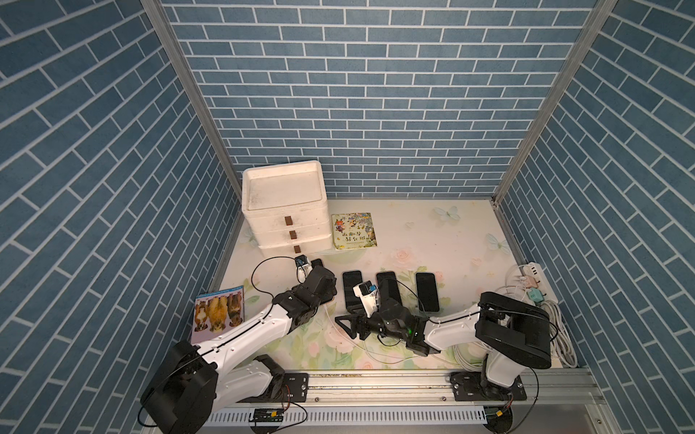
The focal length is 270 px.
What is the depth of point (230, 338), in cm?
47.5
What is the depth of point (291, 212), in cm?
86.6
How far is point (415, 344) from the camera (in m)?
0.655
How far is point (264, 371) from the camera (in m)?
0.629
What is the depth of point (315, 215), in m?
0.891
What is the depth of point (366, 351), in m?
0.807
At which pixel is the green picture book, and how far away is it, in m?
(354, 230), 1.114 m
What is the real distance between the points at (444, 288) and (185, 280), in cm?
86.9
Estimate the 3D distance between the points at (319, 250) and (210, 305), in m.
0.408
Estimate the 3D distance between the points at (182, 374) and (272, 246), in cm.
53.5
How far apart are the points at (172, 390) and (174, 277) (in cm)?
46.4
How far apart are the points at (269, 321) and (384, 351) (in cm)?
42.8
